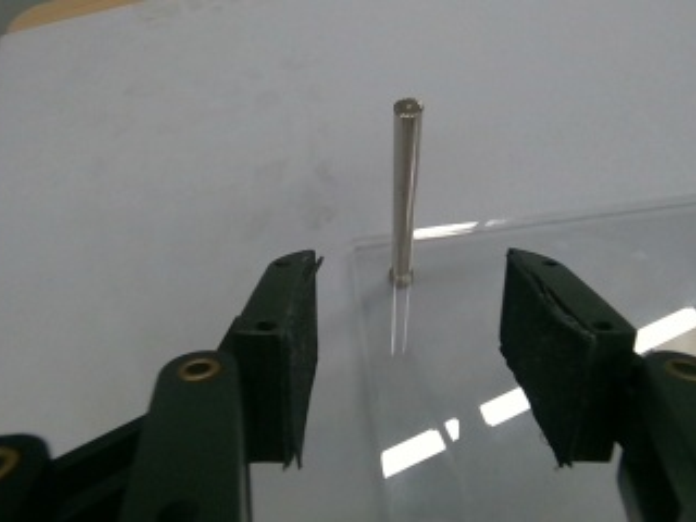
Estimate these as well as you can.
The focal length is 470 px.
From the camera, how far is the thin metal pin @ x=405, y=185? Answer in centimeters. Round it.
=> 11
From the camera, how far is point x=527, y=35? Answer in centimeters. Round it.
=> 22
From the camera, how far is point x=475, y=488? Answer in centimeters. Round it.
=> 12
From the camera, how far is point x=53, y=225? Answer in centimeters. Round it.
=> 18
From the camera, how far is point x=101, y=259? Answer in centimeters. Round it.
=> 17
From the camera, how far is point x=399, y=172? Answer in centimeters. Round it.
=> 11
